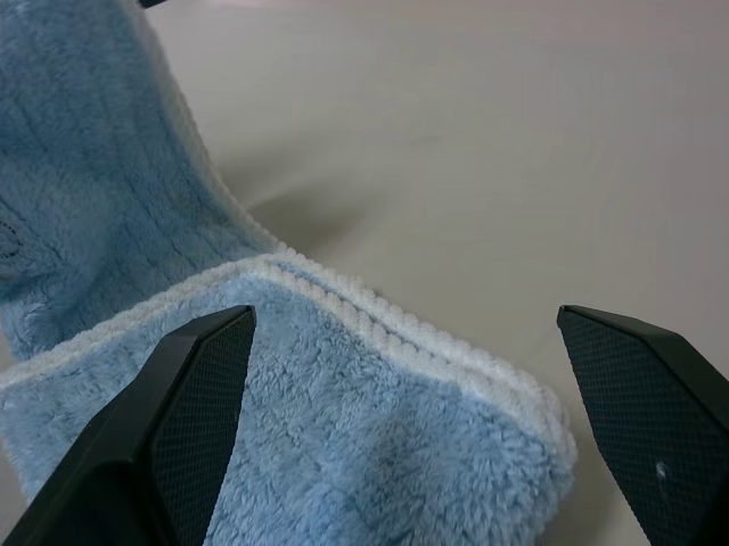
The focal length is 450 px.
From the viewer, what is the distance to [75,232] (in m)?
0.166

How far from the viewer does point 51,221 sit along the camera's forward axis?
161mm

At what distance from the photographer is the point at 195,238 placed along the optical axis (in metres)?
0.194

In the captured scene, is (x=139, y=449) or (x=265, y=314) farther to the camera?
(x=265, y=314)

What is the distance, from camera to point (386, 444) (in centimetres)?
11.7

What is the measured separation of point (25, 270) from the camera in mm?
161

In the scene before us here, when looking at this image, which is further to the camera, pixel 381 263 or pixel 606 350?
pixel 381 263

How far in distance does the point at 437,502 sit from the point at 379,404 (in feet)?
0.100

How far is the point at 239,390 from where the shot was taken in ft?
0.300

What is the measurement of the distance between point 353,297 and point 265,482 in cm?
6.6

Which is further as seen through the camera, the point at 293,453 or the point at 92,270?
the point at 92,270

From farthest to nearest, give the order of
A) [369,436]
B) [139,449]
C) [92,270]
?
1. [92,270]
2. [369,436]
3. [139,449]

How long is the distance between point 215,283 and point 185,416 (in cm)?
11.1

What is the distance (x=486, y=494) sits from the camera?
99 mm

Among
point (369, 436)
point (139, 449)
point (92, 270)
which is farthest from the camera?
point (92, 270)

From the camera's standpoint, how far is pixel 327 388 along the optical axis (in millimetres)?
132

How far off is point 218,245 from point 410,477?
128mm

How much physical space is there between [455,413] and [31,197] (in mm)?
158

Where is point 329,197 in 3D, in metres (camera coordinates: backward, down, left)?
(-0.235, -0.039, 0.015)

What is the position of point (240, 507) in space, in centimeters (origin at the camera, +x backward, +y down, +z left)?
(-11.4, 6.0, 3.0)

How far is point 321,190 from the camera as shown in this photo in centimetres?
24.1

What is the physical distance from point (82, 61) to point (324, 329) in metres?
0.122

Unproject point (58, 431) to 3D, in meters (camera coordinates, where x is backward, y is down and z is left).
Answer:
(-0.139, 0.050, 0.094)
